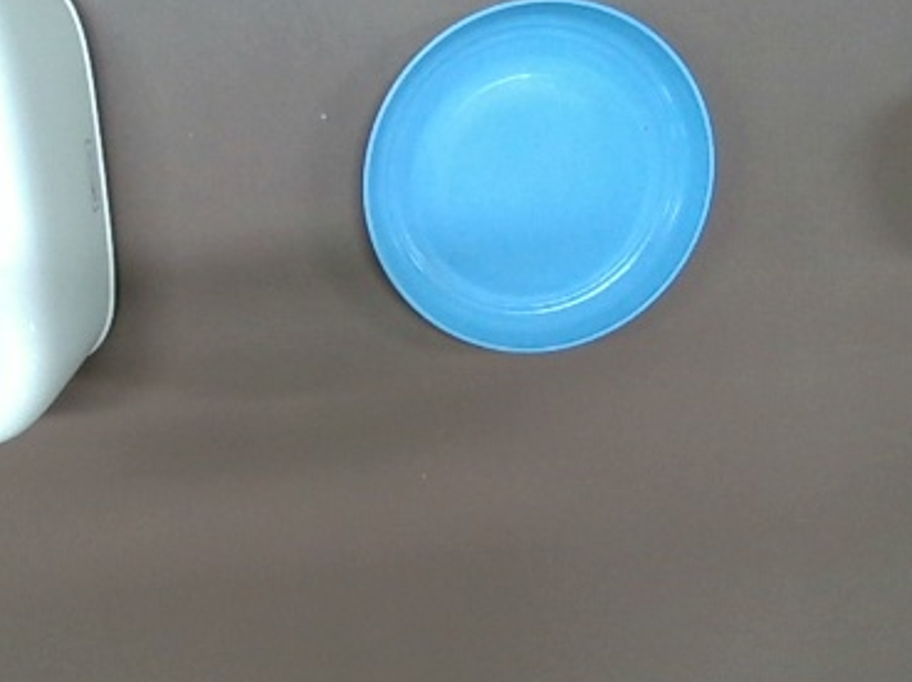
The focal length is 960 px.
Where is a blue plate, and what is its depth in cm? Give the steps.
Position in the image: (542, 142)
Edges: (367, 175), (713, 175)
Size in the image = 713 − 367 = 346 px
Real size ≈ 19.5 cm
Depth = focal length × real size ÷ size in the image = 960 × 19.5 ÷ 346 = 54.1 cm
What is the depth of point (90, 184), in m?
0.51
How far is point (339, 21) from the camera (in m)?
0.53
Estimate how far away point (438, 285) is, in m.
0.57
